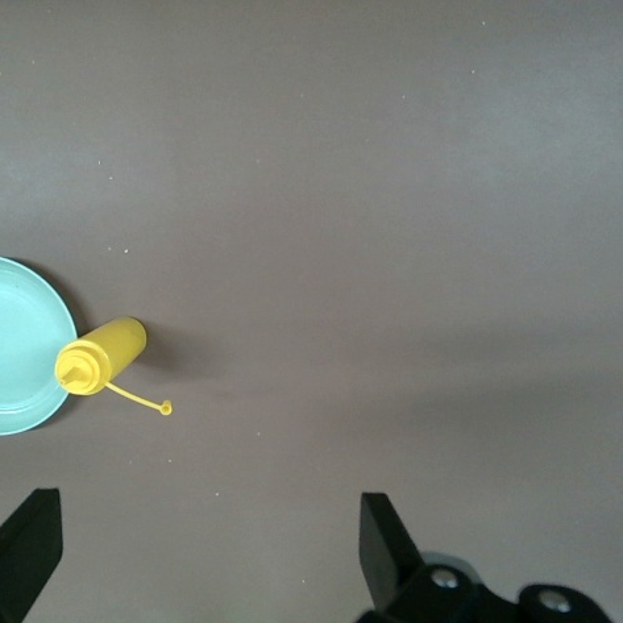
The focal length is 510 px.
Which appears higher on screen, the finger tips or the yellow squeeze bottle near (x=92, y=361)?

In the image, the yellow squeeze bottle near (x=92, y=361) appears higher than the finger tips.

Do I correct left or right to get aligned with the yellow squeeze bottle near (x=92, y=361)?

Left, judging by the image.

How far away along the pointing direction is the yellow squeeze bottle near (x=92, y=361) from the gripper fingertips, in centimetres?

Looks like 24.9 cm.

